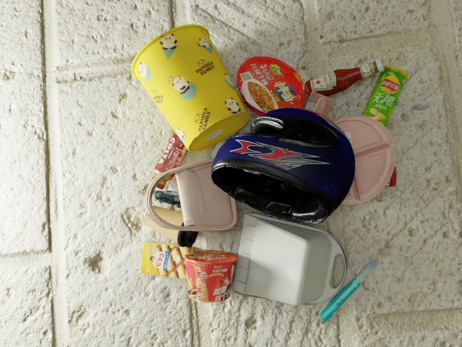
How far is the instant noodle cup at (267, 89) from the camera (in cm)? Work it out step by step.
Opposite edges: (236, 85), (305, 85)
Actual size parallel to the image plane ~ 18.2 cm
Apparent size = 305 - 236 = 69 px
Focal length ~ 440 px
Distance = focal length * actual size / apparent size = 440 * 18.2 / 69 = 116.1 cm
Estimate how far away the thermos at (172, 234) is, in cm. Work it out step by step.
Opposite edges: (146, 214), (193, 243)
Actual size parallel to the image plane ~ 14.9 cm
Apparent size = sqrt((193 - 146)**2 + (243 - 214)**2) = 55 px
Distance = focal length * actual size / apparent size = 440 * 14.9 / 55 = 119.2 cm
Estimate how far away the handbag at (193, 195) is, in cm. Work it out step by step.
Opposite edges: (143, 200), (235, 201)
Actual size parallel to the image plane ~ 23.4 cm
Apparent size = sqrt((235 - 143)**2 + (201 - 200)**2) = 92 px
Distance = focal length * actual size / apparent size = 440 * 23.4 / 92 = 111.9 cm
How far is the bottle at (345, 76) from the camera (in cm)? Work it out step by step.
Opposite edges: (307, 92), (382, 64)
Actual size parallel to the image plane ~ 21.3 cm
Apparent size = sqrt((382 - 307)**2 + (92 - 64)**2) = 80 px
Distance = focal length * actual size / apparent size = 440 * 21.3 / 80 = 117.2 cm
